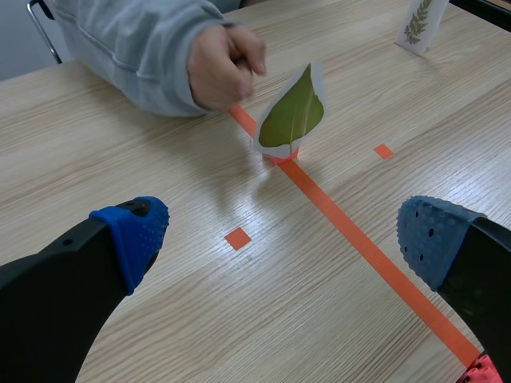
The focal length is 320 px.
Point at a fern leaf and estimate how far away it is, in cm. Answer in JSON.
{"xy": [418, 23], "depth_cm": 48.2}
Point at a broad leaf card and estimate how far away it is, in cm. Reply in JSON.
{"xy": [294, 111], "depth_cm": 30.3}
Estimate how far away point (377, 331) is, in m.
0.28
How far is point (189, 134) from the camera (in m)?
0.39
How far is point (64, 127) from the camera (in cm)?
39.2
